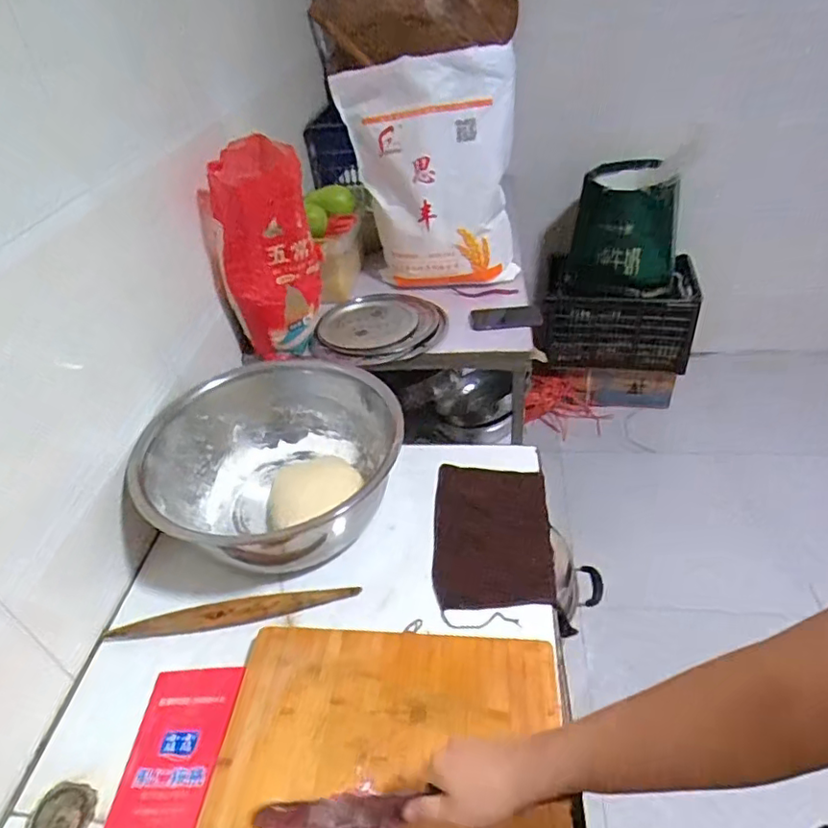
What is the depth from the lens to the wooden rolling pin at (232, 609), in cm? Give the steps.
Opposite edges: (102, 635), (362, 590)
Physical size across the view: about 35.8 cm
Apparent size = sqrt((362 - 102)^2 + (635 - 590)^2) = 264 px
Focal length: about 580 px
Distance from the camera = focal length * physical size / apparent size = 580 * 35.8 / 264 = 78.7 cm
